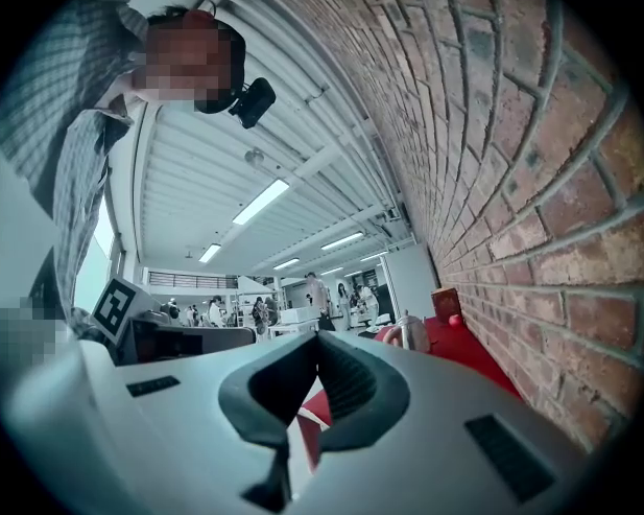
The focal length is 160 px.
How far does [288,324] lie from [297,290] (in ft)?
5.43

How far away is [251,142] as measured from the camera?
4.996ft

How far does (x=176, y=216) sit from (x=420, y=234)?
4.26 metres

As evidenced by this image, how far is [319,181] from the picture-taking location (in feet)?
7.85

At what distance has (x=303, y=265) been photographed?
473.3 centimetres

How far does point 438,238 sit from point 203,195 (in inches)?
118.87

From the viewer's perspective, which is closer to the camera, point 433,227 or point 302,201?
point 433,227

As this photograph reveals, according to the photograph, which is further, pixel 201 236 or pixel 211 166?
pixel 201 236

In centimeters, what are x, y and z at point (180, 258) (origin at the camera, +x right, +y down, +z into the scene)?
(-415.8, 4.1, 366.7)

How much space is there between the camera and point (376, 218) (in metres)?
3.86

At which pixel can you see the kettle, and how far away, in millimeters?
(407, 332), 515 millimeters

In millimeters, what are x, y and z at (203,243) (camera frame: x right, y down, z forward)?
(-2958, -334, 3347)

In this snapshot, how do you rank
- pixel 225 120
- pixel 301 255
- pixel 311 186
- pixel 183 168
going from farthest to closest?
pixel 301 255 → pixel 311 186 → pixel 183 168 → pixel 225 120

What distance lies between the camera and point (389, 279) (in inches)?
73.69

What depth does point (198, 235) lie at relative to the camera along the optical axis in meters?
2.98

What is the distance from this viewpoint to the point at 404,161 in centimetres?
93.3

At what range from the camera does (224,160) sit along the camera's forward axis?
1627mm

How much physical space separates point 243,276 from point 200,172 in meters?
3.41
